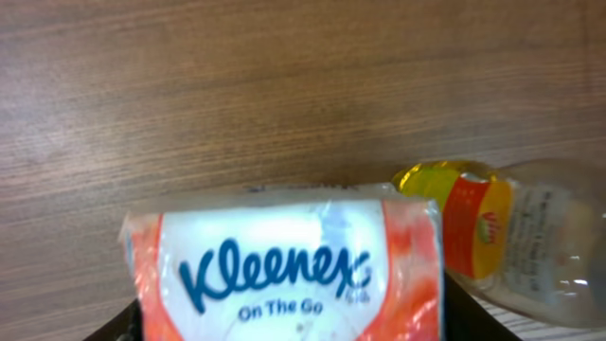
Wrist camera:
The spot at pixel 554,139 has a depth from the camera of 235 mm.
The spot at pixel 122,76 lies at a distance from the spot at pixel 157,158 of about 61 mm.
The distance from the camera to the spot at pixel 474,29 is 229 mm.
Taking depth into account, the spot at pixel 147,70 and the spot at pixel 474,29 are 240 mm apart.
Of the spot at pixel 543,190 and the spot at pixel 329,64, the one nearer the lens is the spot at pixel 543,190.
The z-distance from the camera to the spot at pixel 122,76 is 208 mm.
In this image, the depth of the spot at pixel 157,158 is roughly 210 mm.
